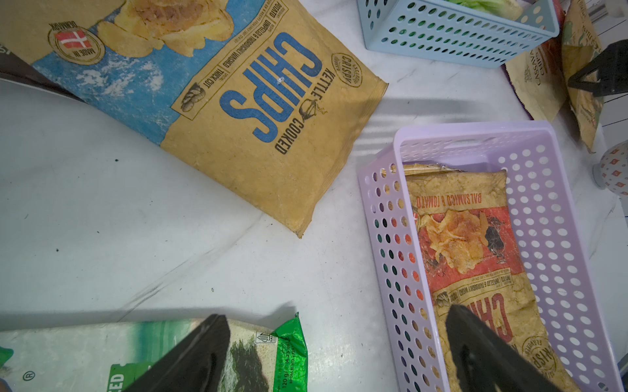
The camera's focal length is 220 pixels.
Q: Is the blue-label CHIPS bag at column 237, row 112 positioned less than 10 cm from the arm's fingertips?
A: nope
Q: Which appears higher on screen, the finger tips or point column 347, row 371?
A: In the image, the finger tips appear higher than point column 347, row 371.
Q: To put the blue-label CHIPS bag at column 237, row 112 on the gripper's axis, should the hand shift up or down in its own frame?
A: Move the gripper up.
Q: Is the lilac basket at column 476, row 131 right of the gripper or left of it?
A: I'm going with right.
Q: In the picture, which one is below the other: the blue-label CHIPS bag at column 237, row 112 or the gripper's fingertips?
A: In the picture, the gripper's fingertips are below the blue-label CHIPS bag at column 237, row 112.
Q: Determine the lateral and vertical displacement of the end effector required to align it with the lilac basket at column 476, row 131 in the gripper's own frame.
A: It's 14.8 cm right and 4.5 cm up.
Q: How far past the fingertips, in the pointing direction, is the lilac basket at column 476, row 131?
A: Around 15.7 cm forward.
